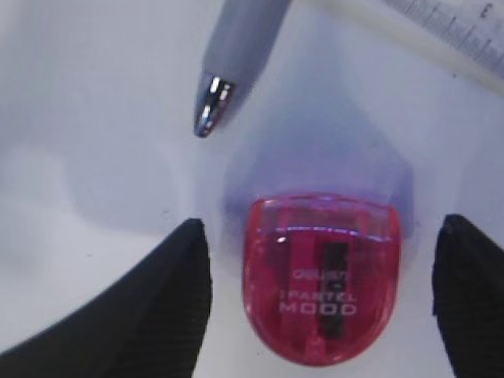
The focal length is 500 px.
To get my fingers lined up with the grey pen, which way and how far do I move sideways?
0.014 m to the left
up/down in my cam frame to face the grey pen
up
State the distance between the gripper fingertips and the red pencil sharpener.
approximately 0.011 m
